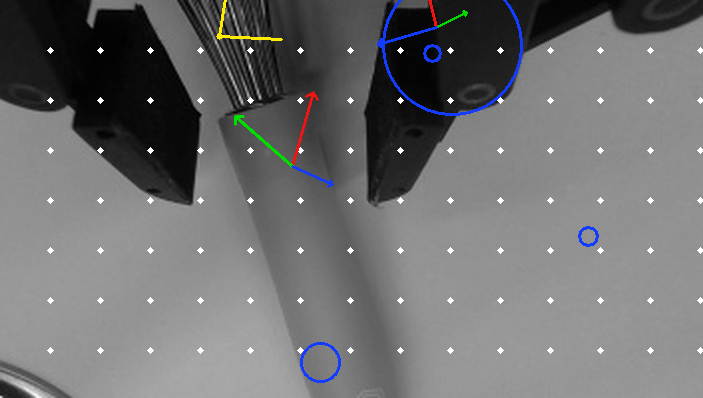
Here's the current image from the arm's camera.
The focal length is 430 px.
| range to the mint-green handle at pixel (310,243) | 10.8 centimetres. |
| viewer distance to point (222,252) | 13.4 centimetres. |
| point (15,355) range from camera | 14.4 centimetres. |
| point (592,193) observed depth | 12.8 centimetres. |
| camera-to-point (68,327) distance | 14.1 centimetres. |
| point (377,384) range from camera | 12.1 centimetres. |
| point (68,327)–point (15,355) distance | 2.4 centimetres. |
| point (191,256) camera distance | 13.5 centimetres. |
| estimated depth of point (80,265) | 13.6 centimetres. |
